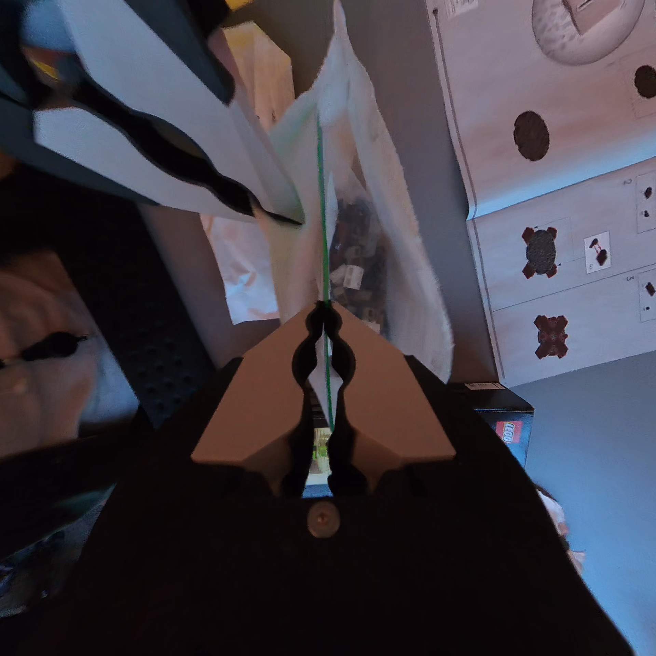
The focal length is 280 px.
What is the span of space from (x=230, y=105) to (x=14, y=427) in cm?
40.5

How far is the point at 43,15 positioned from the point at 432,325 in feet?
0.580

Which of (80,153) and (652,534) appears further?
(652,534)

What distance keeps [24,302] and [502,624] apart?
470mm

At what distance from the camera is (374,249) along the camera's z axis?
6.00 inches

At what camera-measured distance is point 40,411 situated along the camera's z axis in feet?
1.037

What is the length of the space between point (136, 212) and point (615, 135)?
454 millimetres

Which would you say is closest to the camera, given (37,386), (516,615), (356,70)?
(516,615)

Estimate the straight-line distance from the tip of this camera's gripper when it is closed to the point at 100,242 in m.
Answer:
0.276

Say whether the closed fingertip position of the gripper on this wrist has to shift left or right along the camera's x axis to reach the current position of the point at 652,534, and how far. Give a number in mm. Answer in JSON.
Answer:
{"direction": "right", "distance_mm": 435}

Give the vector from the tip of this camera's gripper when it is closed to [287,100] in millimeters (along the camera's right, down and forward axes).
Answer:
(-36, -199, 103)

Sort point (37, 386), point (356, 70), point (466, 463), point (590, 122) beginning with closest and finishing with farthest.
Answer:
1. point (466, 463)
2. point (356, 70)
3. point (590, 122)
4. point (37, 386)

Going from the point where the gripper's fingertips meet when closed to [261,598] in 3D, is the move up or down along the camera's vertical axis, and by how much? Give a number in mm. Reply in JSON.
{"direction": "down", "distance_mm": 54}

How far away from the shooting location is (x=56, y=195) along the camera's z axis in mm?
272

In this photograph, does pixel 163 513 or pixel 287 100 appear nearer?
pixel 163 513

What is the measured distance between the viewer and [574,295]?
292 millimetres

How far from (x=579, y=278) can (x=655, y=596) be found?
0.497 meters

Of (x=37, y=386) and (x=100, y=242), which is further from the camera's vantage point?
(x=37, y=386)

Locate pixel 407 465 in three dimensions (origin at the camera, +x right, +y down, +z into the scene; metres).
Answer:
(0.018, 0.032, 0.063)

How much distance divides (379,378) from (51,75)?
0.638 feet

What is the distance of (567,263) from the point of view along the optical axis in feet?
0.931

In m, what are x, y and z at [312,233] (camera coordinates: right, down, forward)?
(-0.008, -0.050, 0.144)

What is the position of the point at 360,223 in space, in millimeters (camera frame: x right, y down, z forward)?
(17, -55, 146)

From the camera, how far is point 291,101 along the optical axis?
0.844 ft

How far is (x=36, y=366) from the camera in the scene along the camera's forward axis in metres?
0.313

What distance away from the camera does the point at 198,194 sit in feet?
0.389

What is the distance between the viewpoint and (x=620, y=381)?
0.314 meters
